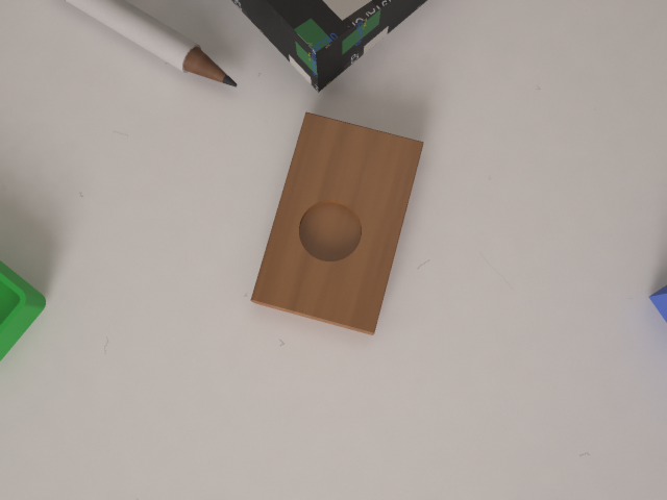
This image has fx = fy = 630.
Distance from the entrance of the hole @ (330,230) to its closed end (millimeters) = 4
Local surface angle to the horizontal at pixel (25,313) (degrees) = 89
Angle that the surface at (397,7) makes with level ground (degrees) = 90
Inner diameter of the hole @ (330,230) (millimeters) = 25
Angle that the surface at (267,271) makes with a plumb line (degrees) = 90
